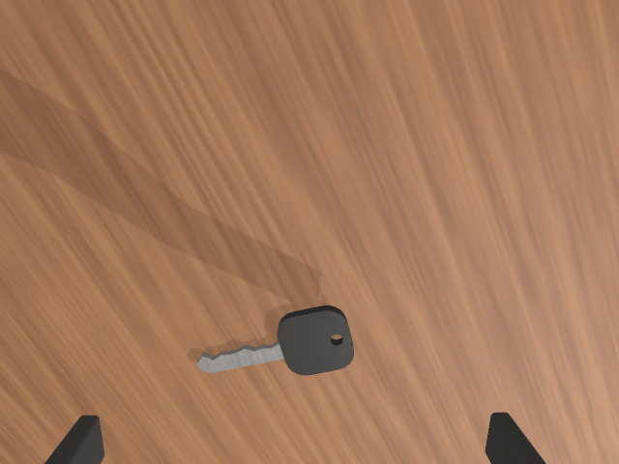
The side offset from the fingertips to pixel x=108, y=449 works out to 6.8 centimeters left.
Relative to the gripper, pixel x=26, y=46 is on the left.
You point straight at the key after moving 0.1 centimeters left and 0.4 centimeters up.
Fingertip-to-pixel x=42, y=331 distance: 9.2 centimeters.
